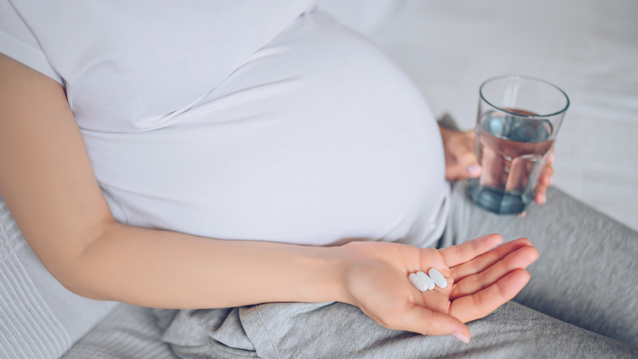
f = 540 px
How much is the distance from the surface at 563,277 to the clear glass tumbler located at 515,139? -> 109 millimeters.
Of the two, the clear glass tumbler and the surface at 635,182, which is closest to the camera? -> The clear glass tumbler.
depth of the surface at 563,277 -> 399 millimeters.
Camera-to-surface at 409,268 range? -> 355 millimeters.
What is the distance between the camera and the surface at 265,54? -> 385 millimeters.
